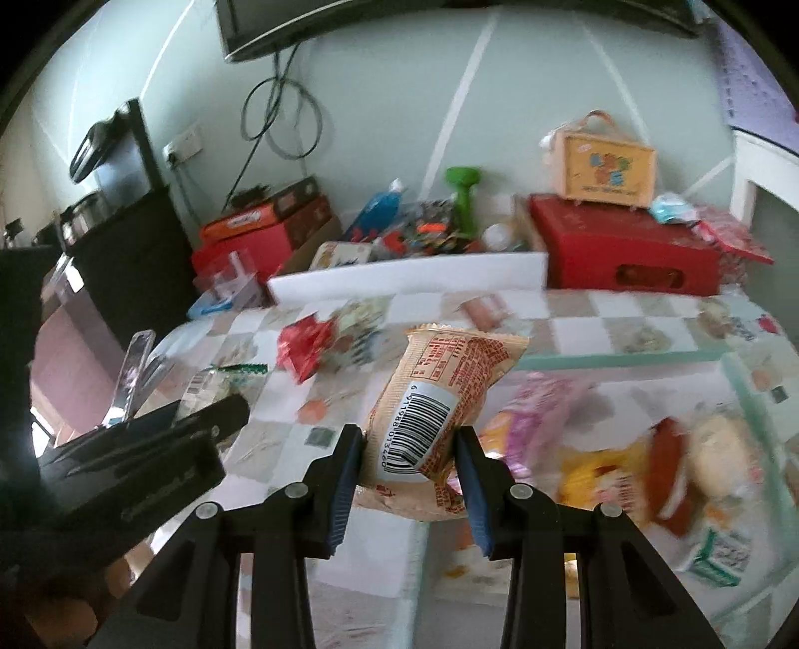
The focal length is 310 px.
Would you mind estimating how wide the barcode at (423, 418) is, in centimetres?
1.5 centimetres

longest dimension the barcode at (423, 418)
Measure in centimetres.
2.9 centimetres

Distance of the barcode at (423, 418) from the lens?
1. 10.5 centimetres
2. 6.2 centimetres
1.

